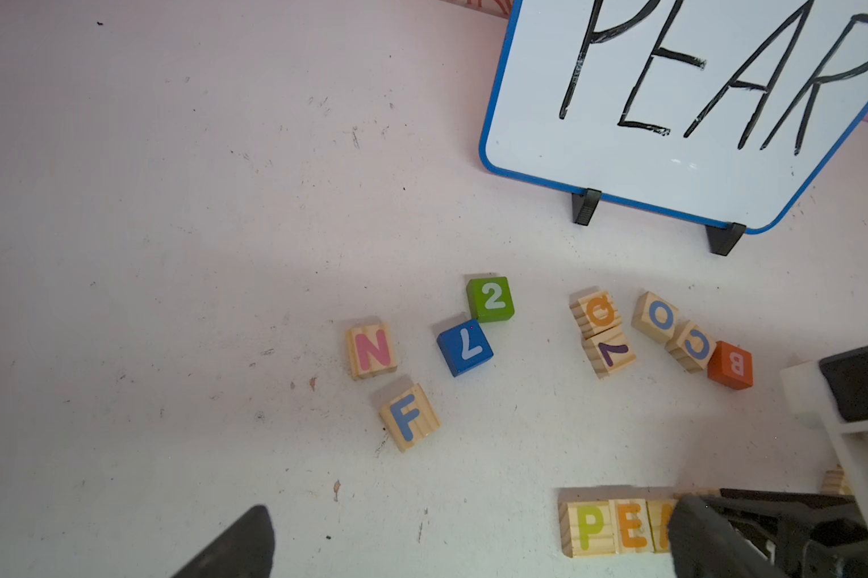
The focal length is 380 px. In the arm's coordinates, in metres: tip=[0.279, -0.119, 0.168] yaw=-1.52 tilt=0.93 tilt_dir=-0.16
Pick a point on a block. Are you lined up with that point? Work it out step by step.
Block: at (486, 290)
Where the gripper would land if lowered straight down: (387, 512)
Error right in the image ≈ 0.061 m
Error up in the image ≈ 0.139 m
Image right, in the arm's axes = (cos(yaw), sin(yaw)) = (cos(-1.52), sin(-1.52)) = (0.051, -0.999)
Image up, in the arm's axes = (-sin(yaw), cos(yaw)) = (0.999, 0.051)
Move = error right × image right + error up × image up = 0.061 × (0.051, -0.999) + 0.139 × (0.999, 0.051) = (0.142, -0.054) m
Goal = tip + move = (0.279, -0.119) + (0.142, -0.054) = (0.421, -0.173) m
Distance to move = √(0.142² + (-0.054)²) = 0.152 m
Lined up (within 0.02 m)? 0.152 ≥ 0.02, so no
